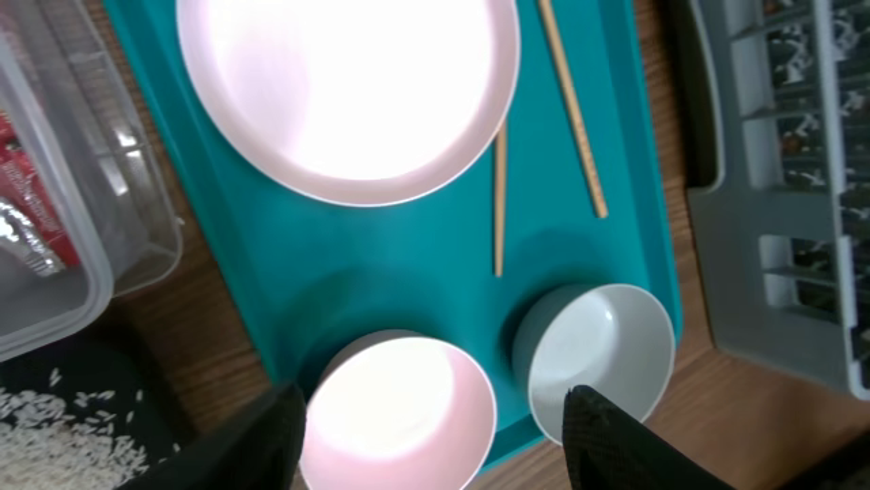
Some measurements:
### How much should the hand move in the plane normal to the approach direction to point right at the red wrapper @ (22, 189)?
17.9 centimetres left / 1.1 centimetres up

### Please say if the small white bowl @ (593, 340) is on the left or right of the tool.
right

### From the tips of the fingers, how far forward along the approach axis is the small white bowl @ (593, 340)?
20.9 centimetres

### Along the approach axis only, how far from the fingertips to the red wrapper @ (22, 189)?
11.0 centimetres

